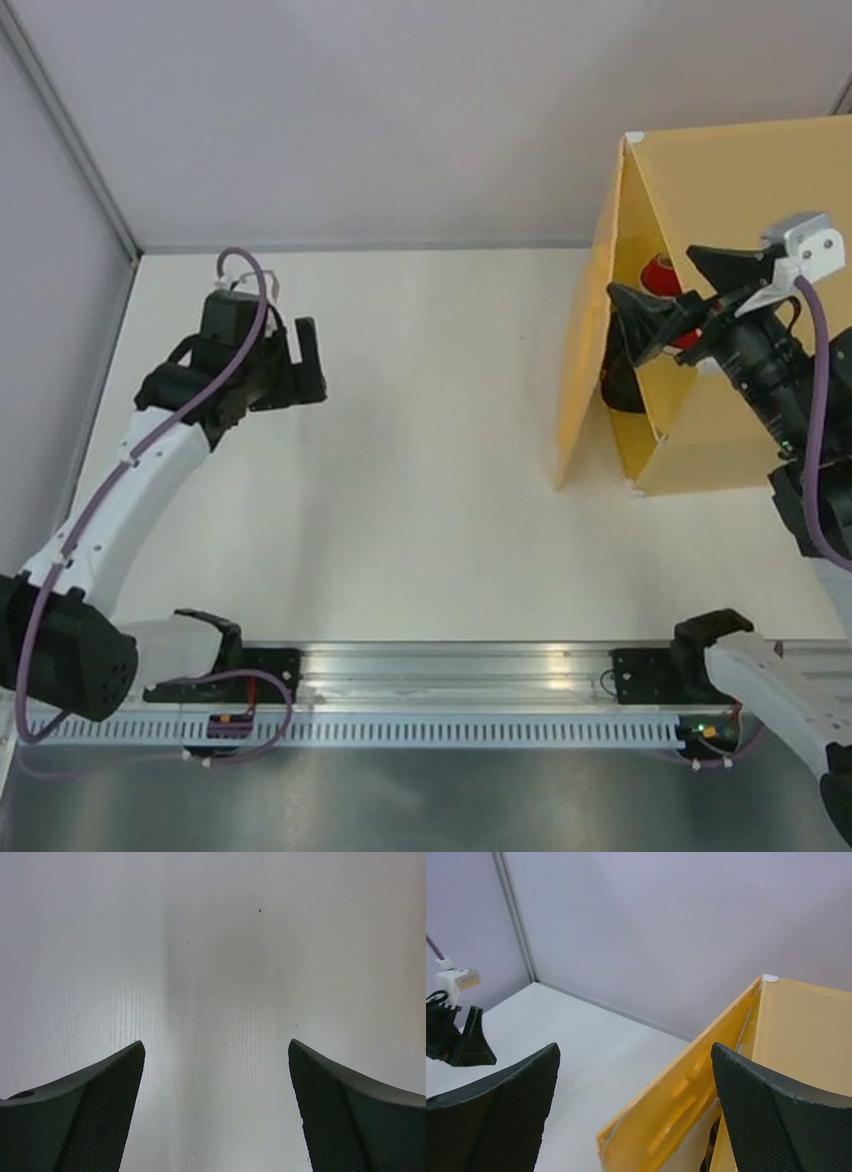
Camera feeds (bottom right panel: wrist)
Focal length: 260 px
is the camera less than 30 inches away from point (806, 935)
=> yep
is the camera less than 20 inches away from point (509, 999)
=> nope
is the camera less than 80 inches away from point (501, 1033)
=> yep
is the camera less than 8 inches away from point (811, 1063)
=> nope
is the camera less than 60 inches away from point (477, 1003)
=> yep
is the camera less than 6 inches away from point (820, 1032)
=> nope
